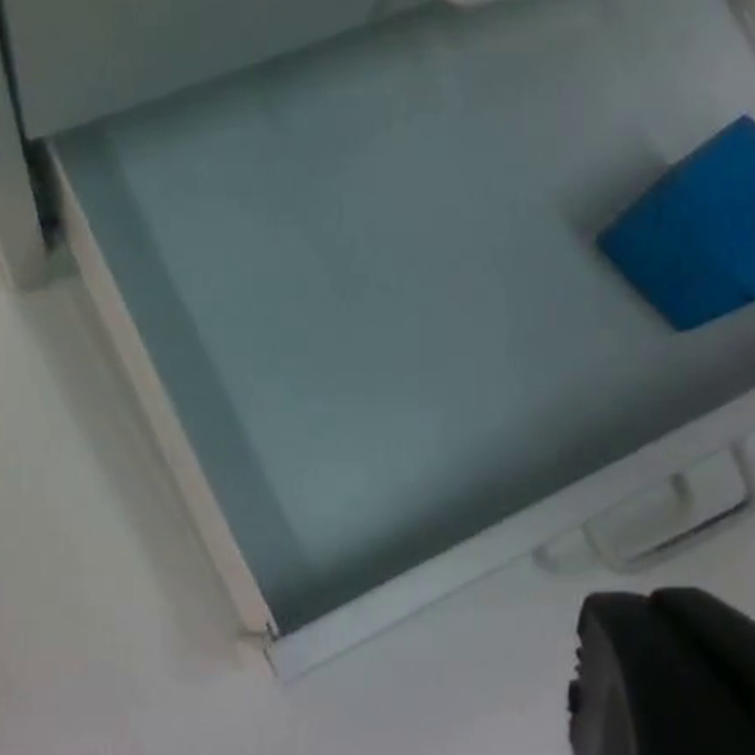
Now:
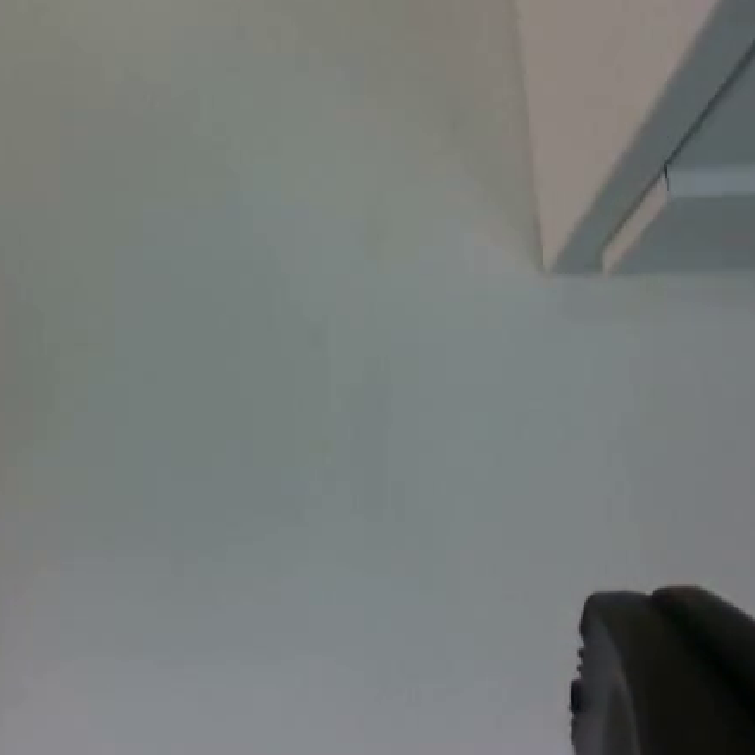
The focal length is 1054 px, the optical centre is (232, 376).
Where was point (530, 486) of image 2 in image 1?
[64, 503]
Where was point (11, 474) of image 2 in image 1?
out of view
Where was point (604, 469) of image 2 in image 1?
[129, 461]
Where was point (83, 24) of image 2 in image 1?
out of view
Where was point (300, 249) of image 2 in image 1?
out of view
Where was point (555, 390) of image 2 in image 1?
[62, 402]
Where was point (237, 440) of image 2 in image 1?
out of view
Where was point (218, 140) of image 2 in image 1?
out of view
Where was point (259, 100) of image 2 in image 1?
out of view
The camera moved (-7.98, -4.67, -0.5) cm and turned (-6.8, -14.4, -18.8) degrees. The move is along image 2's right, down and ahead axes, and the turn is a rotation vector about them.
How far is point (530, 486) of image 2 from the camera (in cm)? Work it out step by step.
Match in image 1: (64, 503)
Lens distortion: small
Corrected for the turn = (64, 503) rotated by (6.8, 14.4, 18.8) degrees = (315, 361)
Shift in x = 315 - 530 = -215 px
Pixels from centre = 315 - 232 = 83 px
Depth = (focal length * move right - pixels from centre * move ahead) / shift = (1054 * (-7.98) - 83 * (-0.5)) / (-215) = (-8410.92 - (-41.5)) / (-215) = -8369.42 / (-215) = 38.9 cm
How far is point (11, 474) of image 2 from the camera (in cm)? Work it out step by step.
Match in image 1: out of view, so can't triangulate
Depth by eye: about 41.6 cm
